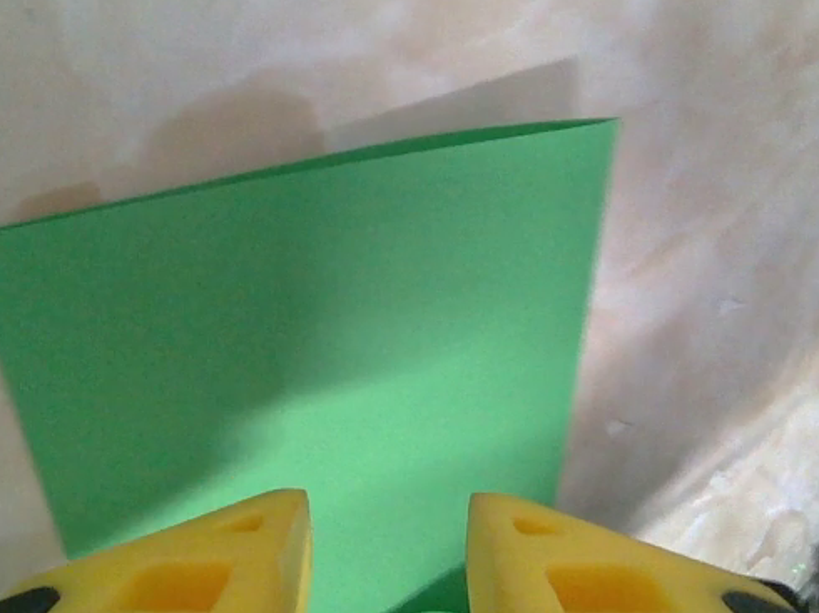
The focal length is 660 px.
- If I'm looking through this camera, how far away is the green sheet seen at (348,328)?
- 4.2 inches
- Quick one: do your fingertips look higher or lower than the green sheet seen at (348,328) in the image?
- lower
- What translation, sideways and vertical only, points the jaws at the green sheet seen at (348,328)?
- left 0.3 inches and up 0.7 inches
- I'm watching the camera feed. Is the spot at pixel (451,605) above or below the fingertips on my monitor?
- below
